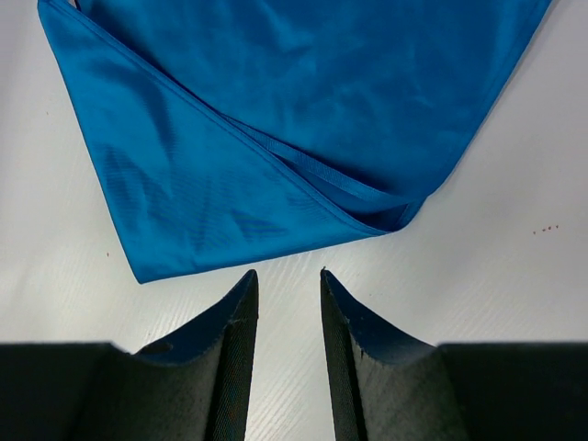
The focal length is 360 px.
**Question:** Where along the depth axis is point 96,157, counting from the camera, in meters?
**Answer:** about 0.304 m

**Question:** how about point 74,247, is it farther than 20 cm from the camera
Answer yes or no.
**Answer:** yes

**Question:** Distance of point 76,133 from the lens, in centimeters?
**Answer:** about 30.7 cm

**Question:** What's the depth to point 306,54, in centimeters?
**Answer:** about 23.4 cm

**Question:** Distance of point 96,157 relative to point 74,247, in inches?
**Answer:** about 3.7 in

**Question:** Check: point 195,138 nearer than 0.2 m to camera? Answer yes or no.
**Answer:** no

